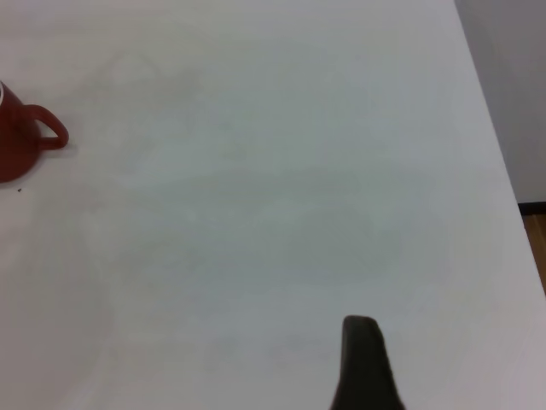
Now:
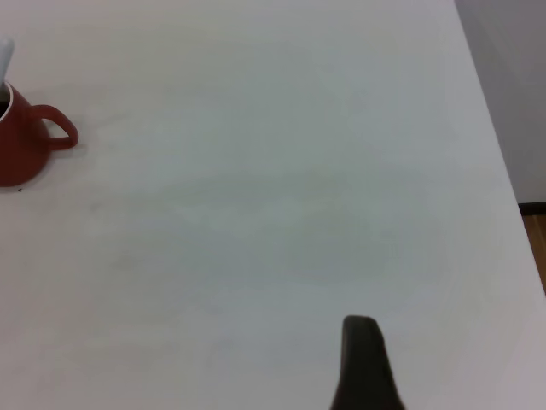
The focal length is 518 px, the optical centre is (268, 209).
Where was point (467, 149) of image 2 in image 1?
[465, 147]
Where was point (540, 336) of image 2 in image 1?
[541, 337]
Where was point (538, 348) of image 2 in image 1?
[539, 349]
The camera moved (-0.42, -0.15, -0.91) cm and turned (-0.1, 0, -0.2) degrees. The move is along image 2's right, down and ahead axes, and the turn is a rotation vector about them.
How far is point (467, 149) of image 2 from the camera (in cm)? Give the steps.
In image 1: (465, 147)
Lens distortion: small
Corrected for the turn = (465, 147) rotated by (0.1, 0, 0.2) degrees = (465, 147)
Disparity in x = 465 − 467 = -2 px, too small to triangulate
Depth by eye ≈ 48.5 cm
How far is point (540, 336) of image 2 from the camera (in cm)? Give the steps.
In image 1: (541, 337)
Lens distortion: small
Corrected for the turn = (541, 337) rotated by (0.1, 0, 0.2) degrees = (540, 337)
Disparity in y = 337 − 336 = 1 px, too small to triangulate
Depth by eye ≈ 40.3 cm
